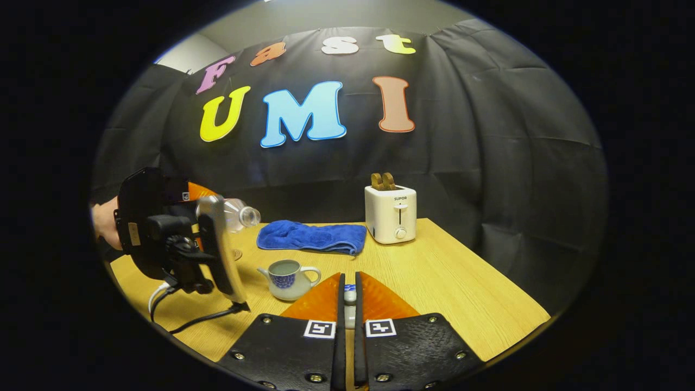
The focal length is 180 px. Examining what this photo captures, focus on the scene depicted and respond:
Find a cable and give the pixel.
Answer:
[206,317]

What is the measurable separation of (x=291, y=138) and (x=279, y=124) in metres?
0.10

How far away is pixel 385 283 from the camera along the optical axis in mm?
285

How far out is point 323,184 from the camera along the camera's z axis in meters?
0.66

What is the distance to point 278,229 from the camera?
21.17 inches

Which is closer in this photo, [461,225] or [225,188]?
[461,225]

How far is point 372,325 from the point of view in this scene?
6.3cm

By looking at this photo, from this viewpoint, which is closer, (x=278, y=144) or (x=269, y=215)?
(x=278, y=144)

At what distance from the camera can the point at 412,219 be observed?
449mm

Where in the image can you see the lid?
[349, 295]

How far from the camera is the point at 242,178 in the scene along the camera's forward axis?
0.65m

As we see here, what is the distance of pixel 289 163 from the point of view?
64.2 centimetres

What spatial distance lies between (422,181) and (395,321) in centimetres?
67.0

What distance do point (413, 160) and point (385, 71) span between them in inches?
19.53

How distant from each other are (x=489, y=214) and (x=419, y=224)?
0.28 m

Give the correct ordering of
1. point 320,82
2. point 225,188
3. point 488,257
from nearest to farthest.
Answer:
point 488,257, point 320,82, point 225,188

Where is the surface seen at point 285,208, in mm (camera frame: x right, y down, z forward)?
(-265, 38, 682)

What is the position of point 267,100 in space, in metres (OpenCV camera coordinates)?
(-0.362, -0.503, 0.587)

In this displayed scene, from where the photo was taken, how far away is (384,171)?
651 millimetres
